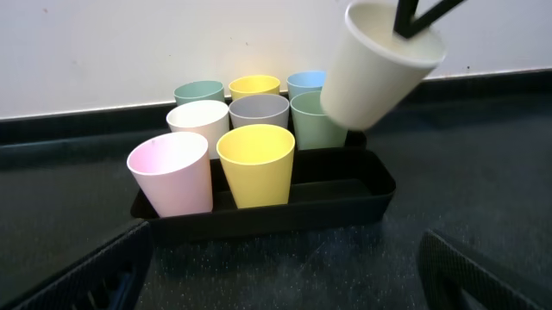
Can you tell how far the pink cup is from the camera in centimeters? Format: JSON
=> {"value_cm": 24}
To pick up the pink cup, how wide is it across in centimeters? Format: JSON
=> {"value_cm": 7}
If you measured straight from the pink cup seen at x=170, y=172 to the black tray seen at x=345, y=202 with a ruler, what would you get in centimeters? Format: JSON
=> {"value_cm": 16}
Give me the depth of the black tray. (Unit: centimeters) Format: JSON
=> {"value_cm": 26}
